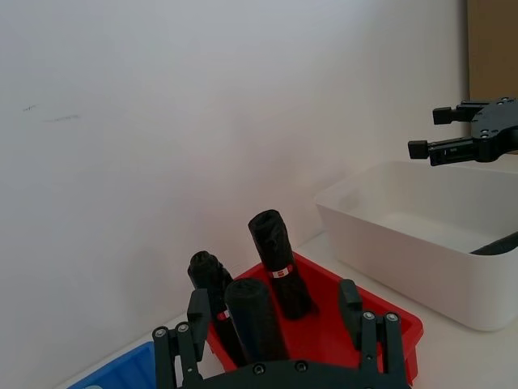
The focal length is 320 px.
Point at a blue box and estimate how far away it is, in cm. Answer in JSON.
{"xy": [130, 372], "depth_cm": 38.4}
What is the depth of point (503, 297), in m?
0.323
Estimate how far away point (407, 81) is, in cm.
70.4
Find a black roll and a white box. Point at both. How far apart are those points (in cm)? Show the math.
Black roll: at (267, 227), depth ≈ 39.5 cm
White box: at (405, 222), depth ≈ 59.1 cm
Offset across the image ≈ 26.2 cm
Depth offset = 59.1 − 39.5 = 19.6 cm
Total distance = √(offset across the image² + depth offset²) = √(26.2² + 19.6²) = 32.7 cm
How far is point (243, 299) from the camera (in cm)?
27.5
